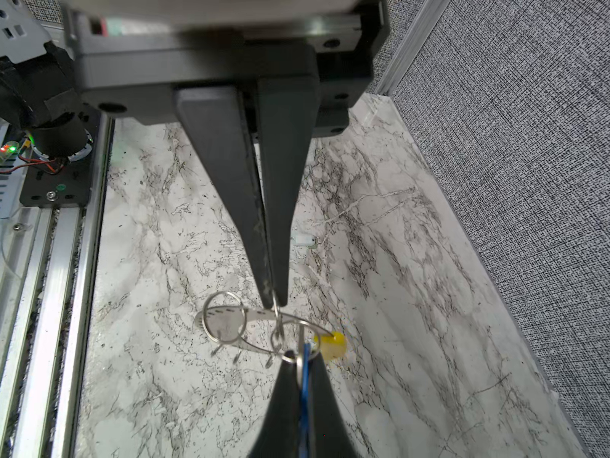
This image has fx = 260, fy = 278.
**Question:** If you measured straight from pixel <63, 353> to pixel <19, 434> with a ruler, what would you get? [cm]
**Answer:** 6.8 cm

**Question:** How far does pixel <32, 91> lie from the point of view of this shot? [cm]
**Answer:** 27.5 cm

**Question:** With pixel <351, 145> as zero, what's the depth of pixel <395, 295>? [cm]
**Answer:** -15.8 cm

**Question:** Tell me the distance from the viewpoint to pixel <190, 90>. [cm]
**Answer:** 7.5 cm

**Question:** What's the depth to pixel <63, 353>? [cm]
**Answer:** 29.4 cm

